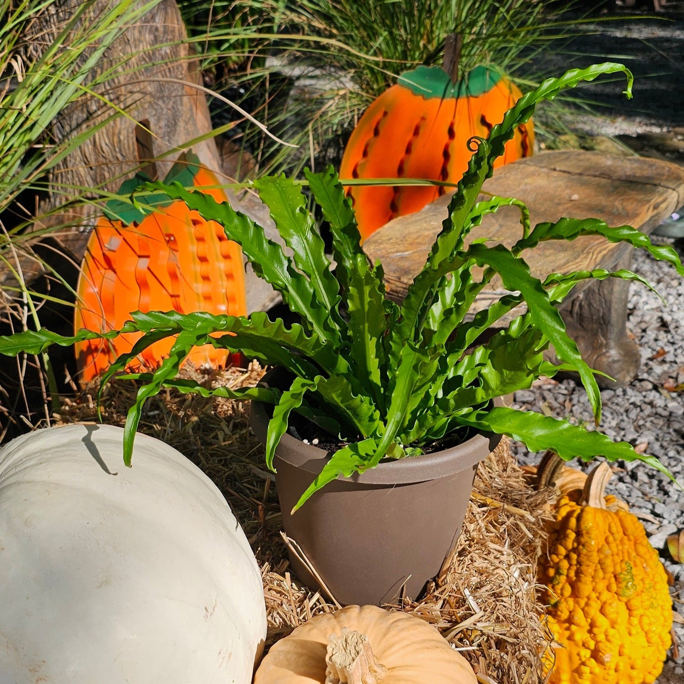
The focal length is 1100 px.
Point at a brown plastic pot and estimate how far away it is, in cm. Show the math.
Location: (374, 516)
Edges: (284, 514), (462, 519)
Apparent size = sqrt((462 - 284)^2 + (519 - 514)^2) = 178 px
Actual size: about 16.7 cm
Distance from the camera = focal length * actual size / apparent size = 1100 * 16.7 / 178 = 103.2 cm
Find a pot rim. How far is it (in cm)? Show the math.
Location: (385, 469)
Edges: (258, 438), (485, 457)
Apparent size = sqrt((485 - 258)^2 + (457 - 438)^2) = 228 px
Actual size: about 20.4 cm
Distance from the camera = focal length * actual size / apparent size = 1100 * 20.4 / 228 = 98.4 cm
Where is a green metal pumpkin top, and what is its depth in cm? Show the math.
Location: (445, 85)
Edges: (397, 81), (500, 80)
Apparent size = sqrt((500 - 397)^2 + (81 - 80)^2) = 103 px
Actual size: about 15.7 cm
Distance from the camera = focal length * actual size / apparent size = 1100 * 15.7 / 103 = 167.7 cm
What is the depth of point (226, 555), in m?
0.976
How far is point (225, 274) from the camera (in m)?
1.456
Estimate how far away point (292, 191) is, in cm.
102.5
